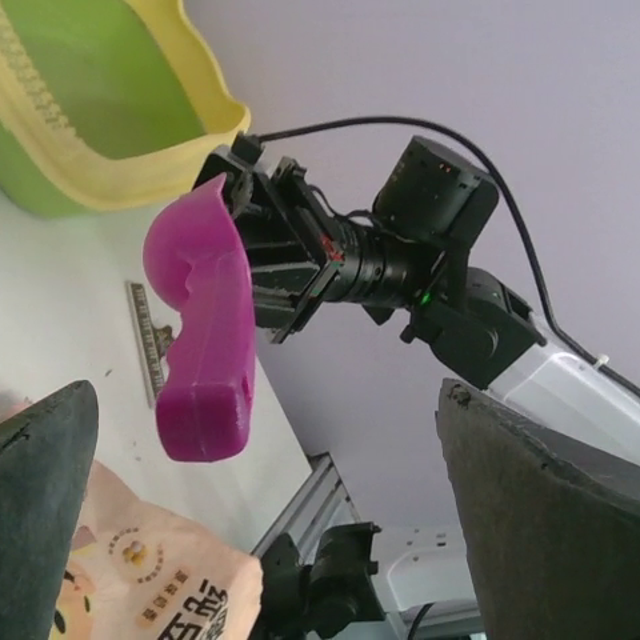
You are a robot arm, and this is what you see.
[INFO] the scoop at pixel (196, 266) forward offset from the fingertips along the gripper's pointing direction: 83 millimeters
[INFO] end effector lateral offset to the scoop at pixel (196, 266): 29 millimeters to the left
